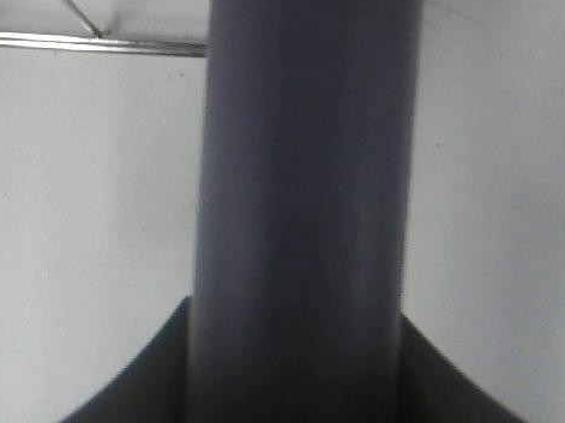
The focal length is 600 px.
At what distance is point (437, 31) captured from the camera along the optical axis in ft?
0.678

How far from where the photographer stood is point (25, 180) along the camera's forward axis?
0.653 ft

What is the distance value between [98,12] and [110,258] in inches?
3.22

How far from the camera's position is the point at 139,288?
20.9 cm

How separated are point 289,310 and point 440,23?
0.154 m

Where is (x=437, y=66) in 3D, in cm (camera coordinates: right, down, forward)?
(5.4, -5.1, 20.9)

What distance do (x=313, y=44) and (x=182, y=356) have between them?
0.051 meters

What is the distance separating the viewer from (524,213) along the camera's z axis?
0.220 metres

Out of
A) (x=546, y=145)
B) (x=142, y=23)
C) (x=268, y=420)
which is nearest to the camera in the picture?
(x=268, y=420)

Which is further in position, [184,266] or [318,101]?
[184,266]

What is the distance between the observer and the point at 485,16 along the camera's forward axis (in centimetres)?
20.8

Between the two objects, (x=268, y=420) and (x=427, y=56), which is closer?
(x=268, y=420)

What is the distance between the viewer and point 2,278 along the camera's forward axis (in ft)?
0.665

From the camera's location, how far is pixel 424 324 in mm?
223

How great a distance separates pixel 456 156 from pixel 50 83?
14.1cm

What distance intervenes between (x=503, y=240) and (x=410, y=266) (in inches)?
1.40

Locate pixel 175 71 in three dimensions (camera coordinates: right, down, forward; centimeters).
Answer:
(-3.6, -4.7, 19.9)

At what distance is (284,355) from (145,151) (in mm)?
132

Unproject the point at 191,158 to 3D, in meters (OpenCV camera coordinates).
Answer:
(-0.031, -0.018, 0.204)

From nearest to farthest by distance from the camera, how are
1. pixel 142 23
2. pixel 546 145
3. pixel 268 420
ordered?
pixel 268 420, pixel 142 23, pixel 546 145

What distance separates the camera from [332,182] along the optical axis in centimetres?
8.7

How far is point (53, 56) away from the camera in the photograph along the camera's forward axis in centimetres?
19.4

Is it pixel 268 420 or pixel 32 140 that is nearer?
pixel 268 420
